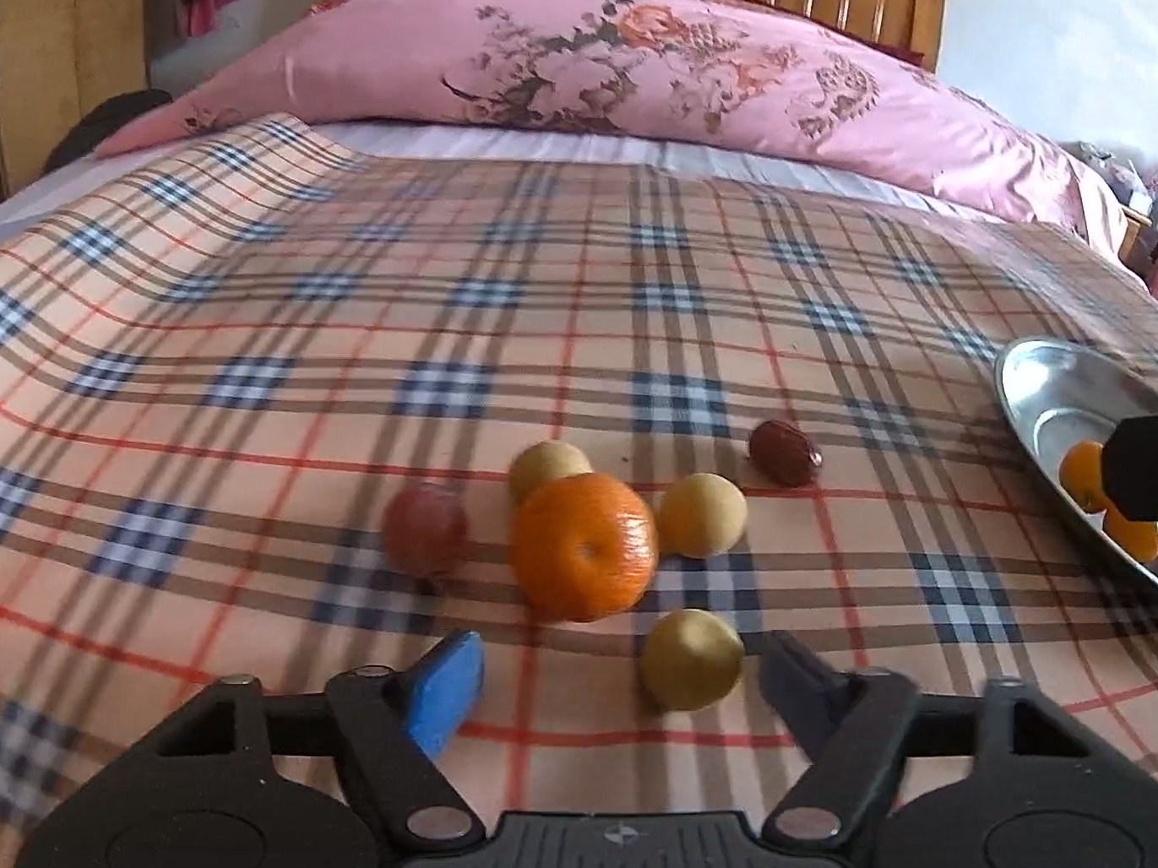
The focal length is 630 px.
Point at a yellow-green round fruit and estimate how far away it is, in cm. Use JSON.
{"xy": [693, 649], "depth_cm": 15.5}
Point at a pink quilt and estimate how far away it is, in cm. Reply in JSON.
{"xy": [467, 40], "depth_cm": 62.0}
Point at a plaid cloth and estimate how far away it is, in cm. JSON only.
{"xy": [274, 326], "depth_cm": 28.6}
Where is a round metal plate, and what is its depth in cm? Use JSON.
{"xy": [1063, 394], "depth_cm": 31.0}
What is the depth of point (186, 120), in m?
0.634
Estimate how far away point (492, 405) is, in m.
0.252
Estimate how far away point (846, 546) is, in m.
0.213
